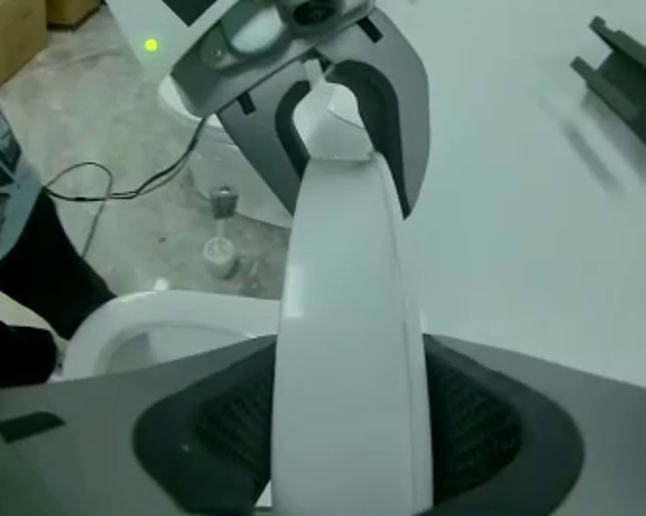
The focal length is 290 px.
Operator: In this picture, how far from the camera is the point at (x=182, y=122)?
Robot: Around 803mm
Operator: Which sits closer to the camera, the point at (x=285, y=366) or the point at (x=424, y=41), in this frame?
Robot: The point at (x=285, y=366)
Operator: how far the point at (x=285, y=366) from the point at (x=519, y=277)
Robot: Around 546mm
